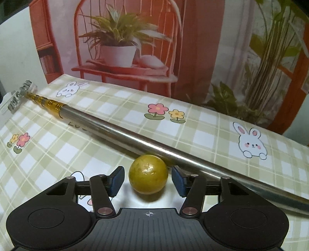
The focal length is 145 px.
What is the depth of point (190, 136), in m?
0.244
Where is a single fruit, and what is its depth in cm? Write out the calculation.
Location: (148, 176)
Edges: (128, 174), (168, 174)
Size in pixels = 168 − 128 = 40 px
Physical size ≈ 4.7 cm
Depth = focal length × physical size ÷ size in pixels = 145 × 4.7 ÷ 40 = 17.0 cm
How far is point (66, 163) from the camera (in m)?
0.202
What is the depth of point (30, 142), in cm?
22.7
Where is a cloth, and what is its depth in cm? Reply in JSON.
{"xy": [116, 147], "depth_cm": 22.6}
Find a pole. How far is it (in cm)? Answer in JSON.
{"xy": [135, 138], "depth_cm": 20.5}
